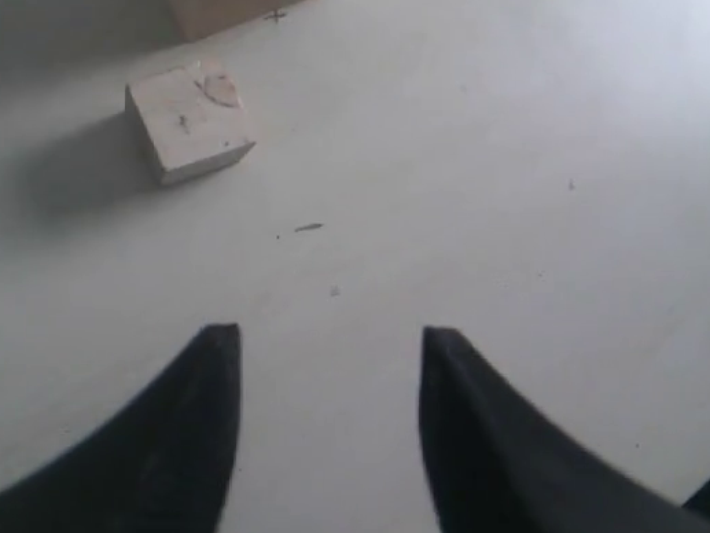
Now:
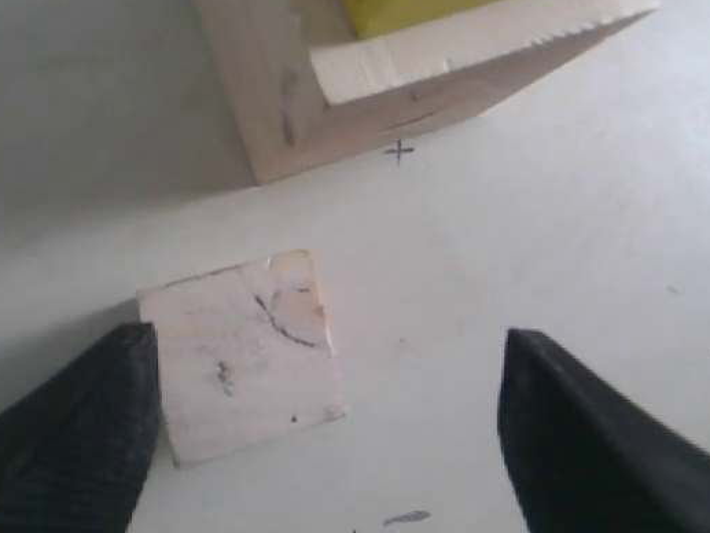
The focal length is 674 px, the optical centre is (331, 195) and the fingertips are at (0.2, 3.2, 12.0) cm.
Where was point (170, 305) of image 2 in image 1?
[148, 87]
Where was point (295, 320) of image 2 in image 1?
[219, 93]
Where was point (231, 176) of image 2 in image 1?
[170, 39]
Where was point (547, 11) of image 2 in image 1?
out of view
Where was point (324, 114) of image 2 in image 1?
out of view
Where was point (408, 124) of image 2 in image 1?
out of view
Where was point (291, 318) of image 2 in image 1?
[217, 92]
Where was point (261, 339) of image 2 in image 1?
[202, 104]
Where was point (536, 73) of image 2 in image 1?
out of view
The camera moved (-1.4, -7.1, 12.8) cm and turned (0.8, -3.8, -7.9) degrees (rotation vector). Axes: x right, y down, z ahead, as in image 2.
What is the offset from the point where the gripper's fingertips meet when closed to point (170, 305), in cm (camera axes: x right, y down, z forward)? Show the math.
In image 1: (148, 87)
Lens distortion: small
With the camera's turn undone = (148, 87) rotated by (-0.8, 3.8, 7.9) degrees = (211, 77)
Shift in y = 77 - 305 = -228 px
Pixels from centre = 77 - 195 = -118 px
Depth = (focal length * move down - pixels from centre * move ahead) / shift = (674 * (-7.1) - (-118) * 12.8) / (-228) = (-4785.4 - (-1510.4)) / (-228) = -3275 / (-228) = 14.4 cm
Right of the camera = (x - centre x) * depth / focal length = (170 - 331) * 14.4 / 674 = -3.4 cm
Down from the camera = (y - centre y) * depth / focal length = (305 - 195) * 14.4 / 674 = 2.4 cm
From the fingertips = (right, down, depth) - fingertips = (-3.4, 2.4, 14.4) - (0.2, 3.2, 12.0) = (-3.6, -0.8, 2.4) cm
Is that point where the fingertips would close? no
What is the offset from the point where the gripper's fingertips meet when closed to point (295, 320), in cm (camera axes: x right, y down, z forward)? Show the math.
In image 1: (219, 93)
Lens distortion: small
With the camera's turn undone = (219, 93) rotated by (-0.8, 3.8, 7.9) degrees = (279, 92)
Shift in y = 92 - 320 = -228 px
Pixels from centre = 92 - 195 = -103 px
Depth = (focal length * move down - pixels from centre * move ahead) / shift = (674 * (-7.1) - (-103) * 12.8) / (-228) = (-4785.4 - (-1318.4)) / (-228) = -3467 / (-228) = 15.2 cm
Right of the camera = (x - centre x) * depth / focal length = (295 - 331) * 15.2 / 674 = -0.8 cm
Down from the camera = (y - centre y) * depth / focal length = (320 - 195) * 15.2 / 674 = 2.8 cm
From the fingertips = (right, down, depth) - fingertips = (-0.8, 2.8, 15.2) - (0.2, 3.2, 12.0) = (-1.0, -0.4, 3.2) cm
Is that point where the fingertips would close? no
